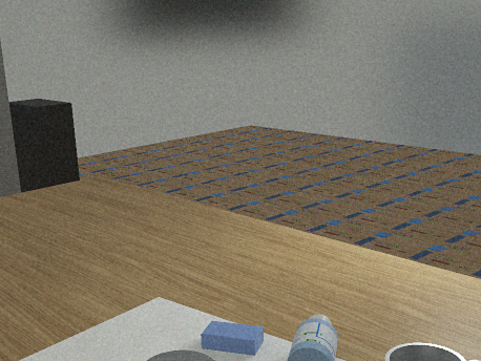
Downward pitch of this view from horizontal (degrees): 14
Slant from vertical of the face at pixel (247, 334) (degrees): 89
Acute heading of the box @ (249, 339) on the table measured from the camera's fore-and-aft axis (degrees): 72
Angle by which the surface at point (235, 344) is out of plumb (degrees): 0
